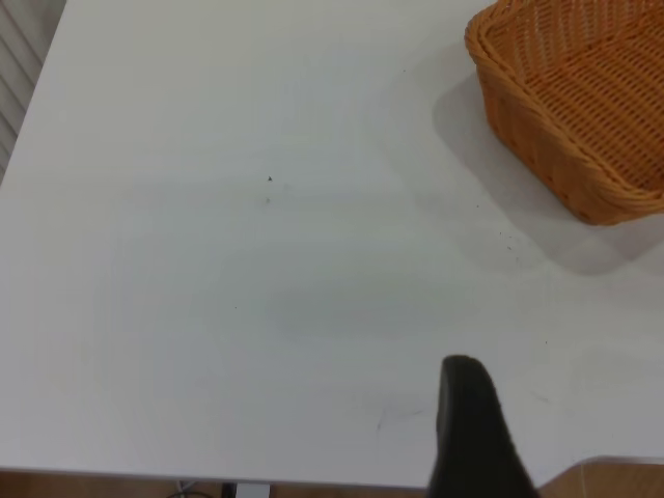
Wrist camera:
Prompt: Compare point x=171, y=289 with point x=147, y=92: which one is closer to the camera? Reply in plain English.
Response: Measured from the camera, the closer of point x=171, y=289 and point x=147, y=92 is point x=171, y=289.

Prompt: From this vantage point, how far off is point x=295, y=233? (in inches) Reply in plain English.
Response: The camera sees point x=295, y=233 at a depth of 19.1 inches.

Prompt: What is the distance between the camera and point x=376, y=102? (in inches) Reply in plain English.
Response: The distance between the camera and point x=376, y=102 comes out to 21.5 inches.

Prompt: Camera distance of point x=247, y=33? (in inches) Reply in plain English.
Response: The distance between the lens and point x=247, y=33 is 22.9 inches.

